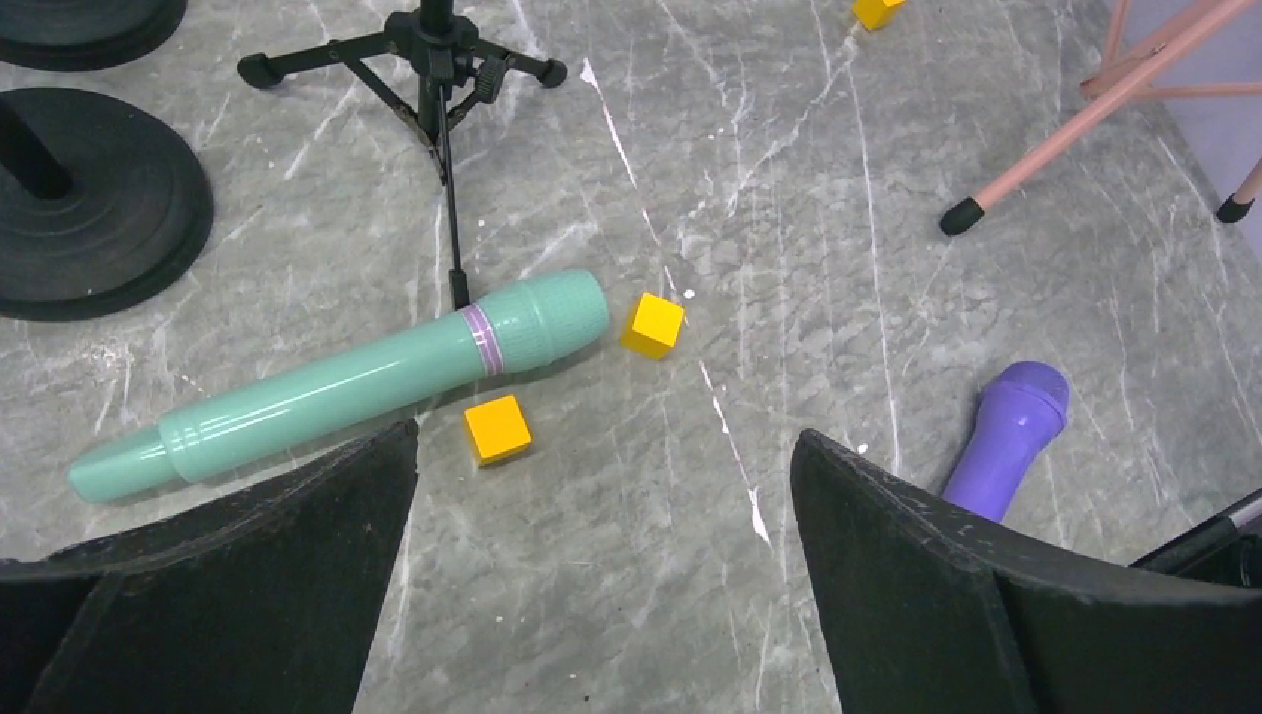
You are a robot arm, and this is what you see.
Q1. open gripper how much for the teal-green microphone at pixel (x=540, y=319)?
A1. 1.3 inches.

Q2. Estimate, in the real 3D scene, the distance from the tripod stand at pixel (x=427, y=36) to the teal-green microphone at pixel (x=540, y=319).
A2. 5.3 inches.

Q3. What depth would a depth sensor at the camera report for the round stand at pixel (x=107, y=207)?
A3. 11.3 inches.

